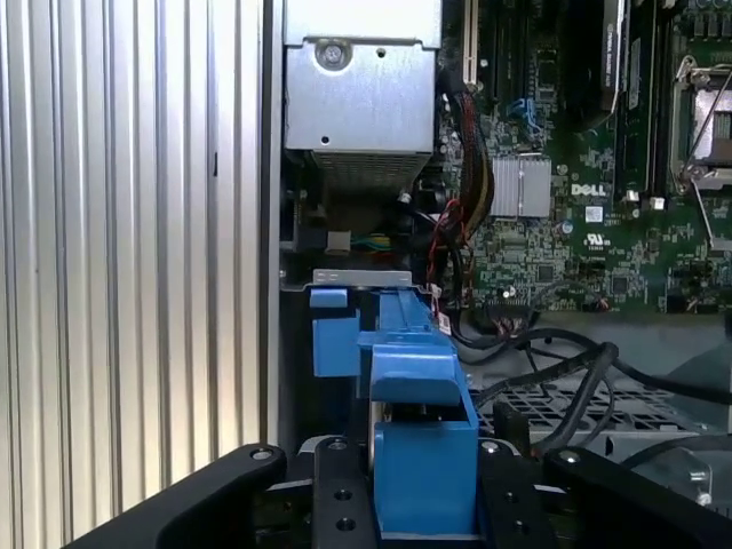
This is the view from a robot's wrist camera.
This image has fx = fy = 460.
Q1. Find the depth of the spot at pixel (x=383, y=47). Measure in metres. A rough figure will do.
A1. Around 0.19 m.

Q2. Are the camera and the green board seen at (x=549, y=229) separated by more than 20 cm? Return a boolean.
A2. True

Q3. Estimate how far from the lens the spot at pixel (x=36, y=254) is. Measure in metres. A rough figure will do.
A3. Around 0.35 m.

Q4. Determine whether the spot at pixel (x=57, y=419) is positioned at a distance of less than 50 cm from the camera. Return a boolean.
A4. True

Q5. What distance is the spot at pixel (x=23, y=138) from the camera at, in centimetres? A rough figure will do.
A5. Around 35 cm.

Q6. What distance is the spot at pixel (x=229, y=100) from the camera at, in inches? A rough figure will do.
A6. Around 14 in.

